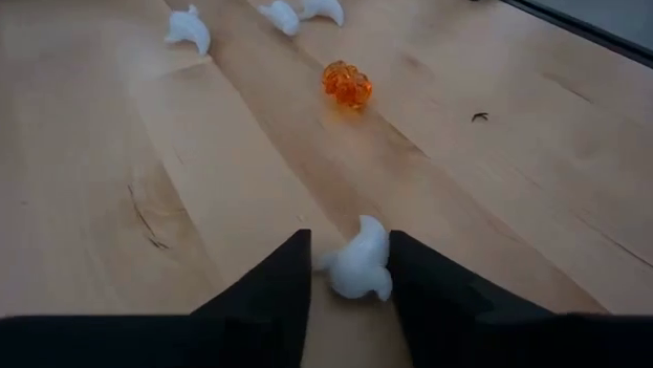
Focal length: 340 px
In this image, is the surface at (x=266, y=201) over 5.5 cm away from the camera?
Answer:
yes
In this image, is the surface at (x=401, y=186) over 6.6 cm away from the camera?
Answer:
yes
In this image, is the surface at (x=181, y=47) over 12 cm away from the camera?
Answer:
yes
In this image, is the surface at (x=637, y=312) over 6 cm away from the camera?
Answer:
yes
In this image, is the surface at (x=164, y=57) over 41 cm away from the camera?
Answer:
no
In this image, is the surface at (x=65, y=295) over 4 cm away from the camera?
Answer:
yes
